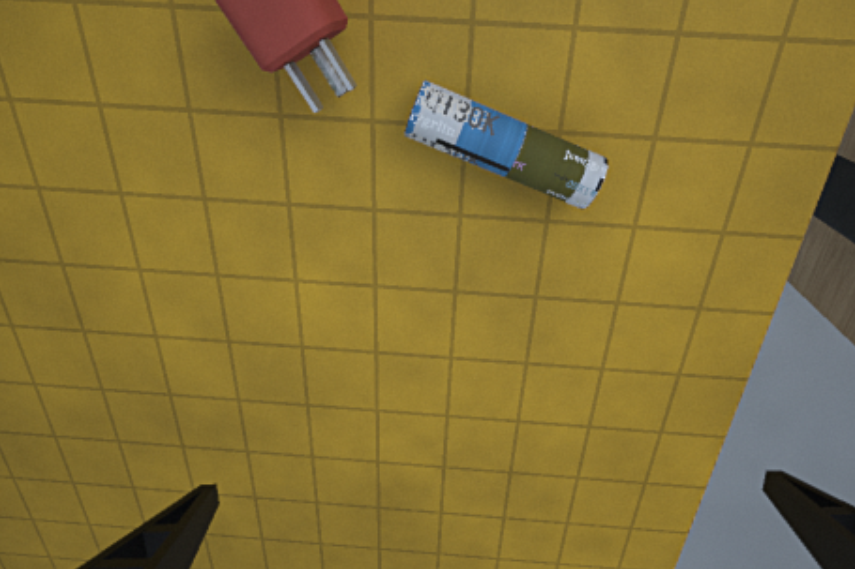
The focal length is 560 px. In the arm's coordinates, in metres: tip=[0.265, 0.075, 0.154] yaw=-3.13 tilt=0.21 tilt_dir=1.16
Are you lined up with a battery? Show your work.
Battery: at (506, 145)
Spot straight below the gripper: (487, 227)
Error right in the picture ≈ 0.005 m
Error up in the picture ≈ 0.034 m
Picture right, in the arm's axes = (cos(yaw), sin(yaw)) = (cos(-3.13), sin(-3.13)) = (-1.000, -0.012)
Picture up, in the arm's axes = (-sin(yaw), cos(yaw)) = (0.012, -1.000)
Move = error right × picture right + error up × picture up = 0.005 × (-1.000, -0.012) + 0.034 × (0.012, -1.000) = (-0.005, -0.034) m
Goal = tip + move = (0.265, 0.075) + (-0.005, -0.034) = (0.260, 0.041) m
Distance to move = √((-0.005)² + (-0.034)²) = 0.034 m
Lined up (within 0.02 m)? 0.034 ≥ 0.02, so no
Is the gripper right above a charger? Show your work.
Charger: at (288, 17)
Spot straight below the gripper: (487, 227)
Error right in the picture ≈ -0.055 m
Error up in the picture ≈ 0.072 m
Picture right, in the arm's axes = (cos(yaw), sin(yaw)) = (cos(-3.13), sin(-3.13)) = (-1.000, -0.012)
Picture up, in the arm's axes = (-sin(yaw), cos(yaw)) = (0.012, -1.000)
Move = error right × picture right + error up × picture up = -0.055 × (-1.000, -0.012) + 0.072 × (0.012, -1.000) = (0.056, -0.071) m
Goal = tip + move = (0.265, 0.075) + (0.056, -0.071) = (0.321, 0.004) m
Distance to move = √(0.056² + (-0.071)²) = 0.090 m
Lined up (within 0.02 m)? 0.090 ≥ 0.02, so no
